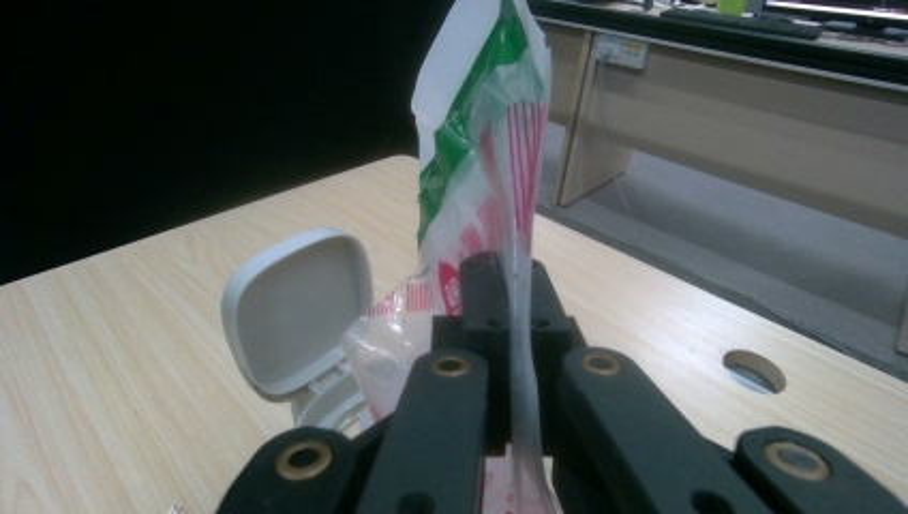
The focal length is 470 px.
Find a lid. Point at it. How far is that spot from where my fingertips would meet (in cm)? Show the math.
Where the fingertips would meet: pixel (489, 284), depth ~ 11.2 cm
Lid: pixel (298, 294), depth ~ 21.4 cm
Ahead = object depth - fingertip depth = 21.4 - 11.2 = 10.2 cm
Right of the fingertips ~ -8.0 cm
Down from the fingertips ~ 1.1 cm
Straight-line distance = sqrt(ahead**2 + right**2 + down**2) = sqrt(10.2**2 + (-8.0)**2 + 1.1**2) = 13.0 cm
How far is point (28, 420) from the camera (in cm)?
32.4
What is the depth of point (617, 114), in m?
1.72
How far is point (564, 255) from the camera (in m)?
0.53
